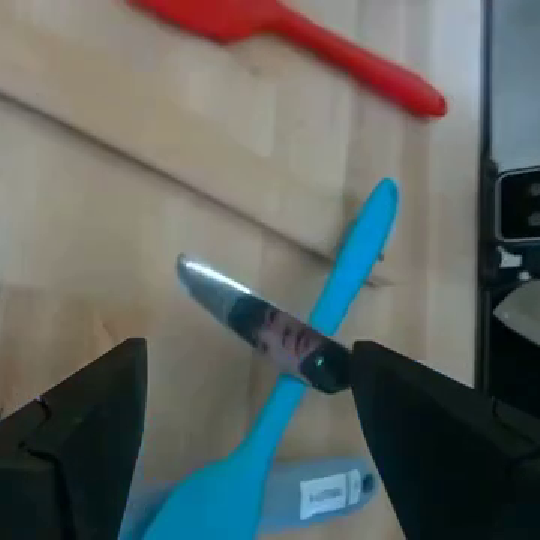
(1) I need to point straight at the teal spatula. How much left/right, how much up/down in centimetres?
Solution: 1 centimeter to the left and 4 centimeters down, then it's aligned.
(2) In the wrist camera, up or down from the end effector centerline, how far is the handle near <392, 80> in centimetres?
Solution: It's 6 centimeters up.
(3) Should the jaws be shifted right to match up with the handle near <392, 80>?
Solution: yes
